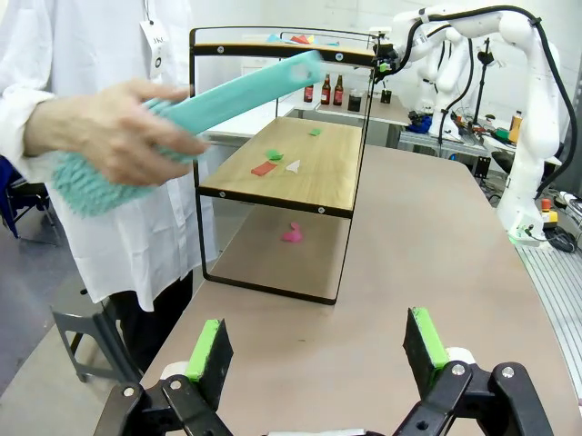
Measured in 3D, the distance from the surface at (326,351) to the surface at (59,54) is 23.4 in.
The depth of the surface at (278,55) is 12.4 in.
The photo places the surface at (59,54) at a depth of 14.6 in.
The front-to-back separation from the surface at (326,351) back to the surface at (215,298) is 2.7 in.
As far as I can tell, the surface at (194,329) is 16.3 in from the camera.
